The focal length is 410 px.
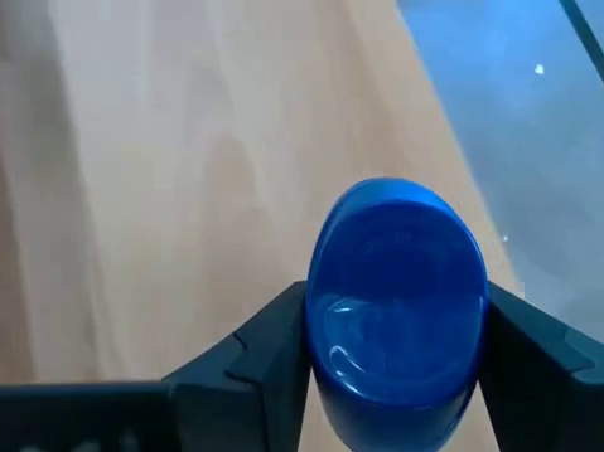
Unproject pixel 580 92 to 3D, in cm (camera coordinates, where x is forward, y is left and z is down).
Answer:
(147.4, -109.4, -52.8)

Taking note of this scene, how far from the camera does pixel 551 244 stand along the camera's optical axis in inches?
50.09

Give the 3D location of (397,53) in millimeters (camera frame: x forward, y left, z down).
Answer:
(242, -59, -105)

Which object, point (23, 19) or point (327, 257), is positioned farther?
point (23, 19)

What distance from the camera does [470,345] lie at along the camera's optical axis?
0.077 metres

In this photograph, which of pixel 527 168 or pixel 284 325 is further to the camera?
pixel 527 168

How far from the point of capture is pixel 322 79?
0.234 metres

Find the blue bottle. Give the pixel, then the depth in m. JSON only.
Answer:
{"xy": [396, 302], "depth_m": 0.081}

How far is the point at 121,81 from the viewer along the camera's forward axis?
0.229 meters

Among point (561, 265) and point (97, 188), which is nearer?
point (97, 188)

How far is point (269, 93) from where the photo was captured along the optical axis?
23.0 cm

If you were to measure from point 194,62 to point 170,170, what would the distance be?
0.066m

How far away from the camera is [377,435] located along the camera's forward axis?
0.083 meters

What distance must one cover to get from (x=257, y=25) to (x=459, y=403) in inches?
9.13

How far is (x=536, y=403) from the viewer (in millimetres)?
63

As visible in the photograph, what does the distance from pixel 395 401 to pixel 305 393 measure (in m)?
0.024

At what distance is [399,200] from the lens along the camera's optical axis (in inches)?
3.23

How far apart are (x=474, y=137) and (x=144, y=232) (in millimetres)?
1399
